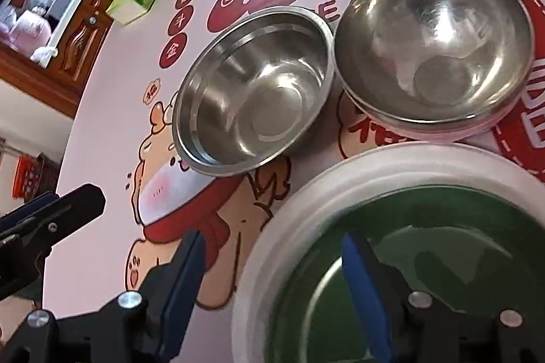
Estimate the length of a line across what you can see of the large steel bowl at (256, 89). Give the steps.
Physical span ~ 14.8 cm
Opposite edges: (188, 164), (321, 18)
Span in pixels = sqrt((321 - 188)**2 + (164 - 18)**2) = 197 px
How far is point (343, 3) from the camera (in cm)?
29.1
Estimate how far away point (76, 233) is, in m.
0.407
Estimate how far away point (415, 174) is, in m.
0.179
